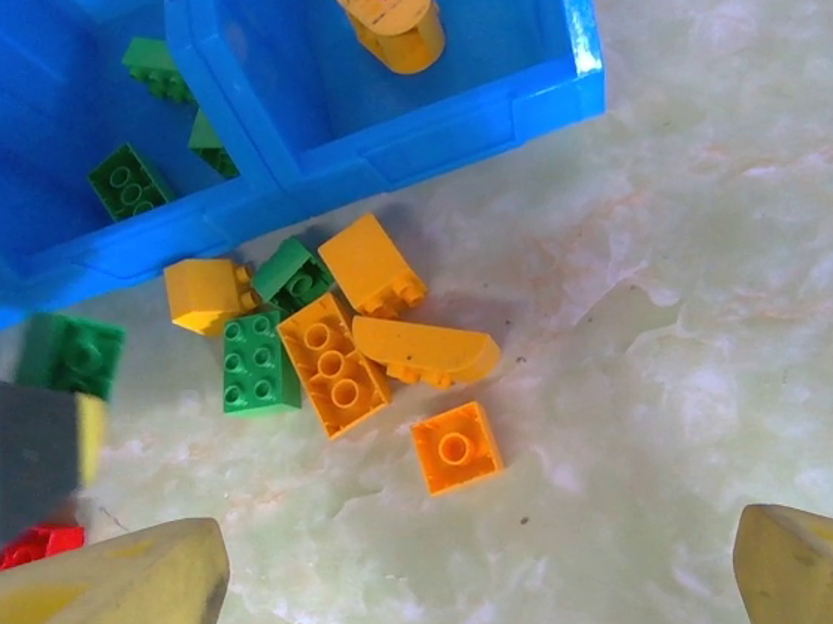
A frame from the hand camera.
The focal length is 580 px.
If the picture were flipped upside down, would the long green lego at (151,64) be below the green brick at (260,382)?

yes

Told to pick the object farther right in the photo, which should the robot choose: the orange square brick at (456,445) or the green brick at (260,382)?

the orange square brick

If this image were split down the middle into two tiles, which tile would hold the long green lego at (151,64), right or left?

left

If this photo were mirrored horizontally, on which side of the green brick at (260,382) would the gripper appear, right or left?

left

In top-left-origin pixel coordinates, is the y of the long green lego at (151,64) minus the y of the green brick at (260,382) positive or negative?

negative

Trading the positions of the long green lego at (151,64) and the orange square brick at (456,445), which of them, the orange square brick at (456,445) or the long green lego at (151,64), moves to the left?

the orange square brick

